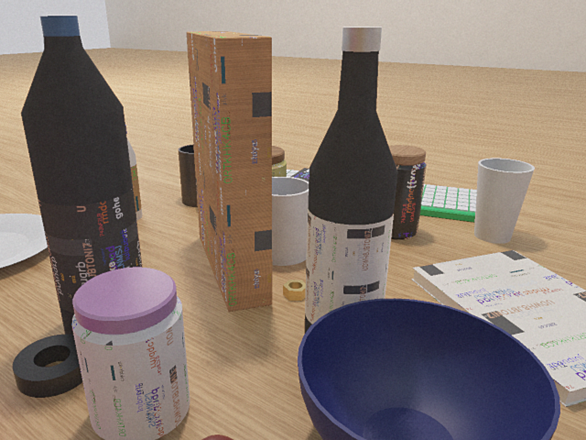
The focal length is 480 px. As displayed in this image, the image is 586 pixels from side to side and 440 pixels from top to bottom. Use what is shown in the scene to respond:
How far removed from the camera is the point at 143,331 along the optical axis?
339mm

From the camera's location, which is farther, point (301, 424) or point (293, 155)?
point (293, 155)

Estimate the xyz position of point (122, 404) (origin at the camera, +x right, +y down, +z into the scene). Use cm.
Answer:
(-12.6, 13.6, 35.1)

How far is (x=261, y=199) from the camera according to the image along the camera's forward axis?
19.98 inches

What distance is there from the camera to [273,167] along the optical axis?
2.484 feet

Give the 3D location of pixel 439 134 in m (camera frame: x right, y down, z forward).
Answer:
(0.411, -0.241, 1.388)

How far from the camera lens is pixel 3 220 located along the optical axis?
2.444ft

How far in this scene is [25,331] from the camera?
50.3 cm

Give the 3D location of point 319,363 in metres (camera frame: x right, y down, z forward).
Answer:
(0.021, 0.118, 0.401)

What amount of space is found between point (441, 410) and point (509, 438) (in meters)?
0.060

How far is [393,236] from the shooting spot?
0.728 m

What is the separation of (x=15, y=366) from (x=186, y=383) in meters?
0.168

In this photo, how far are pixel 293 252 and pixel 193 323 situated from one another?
0.178 metres

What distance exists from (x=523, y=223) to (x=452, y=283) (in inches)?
11.49

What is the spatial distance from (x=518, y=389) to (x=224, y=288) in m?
0.309

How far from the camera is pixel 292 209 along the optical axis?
623mm

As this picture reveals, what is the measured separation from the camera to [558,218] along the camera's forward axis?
82.2 centimetres

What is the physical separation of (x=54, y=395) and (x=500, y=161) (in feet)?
2.158

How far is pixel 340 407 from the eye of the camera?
39.9cm
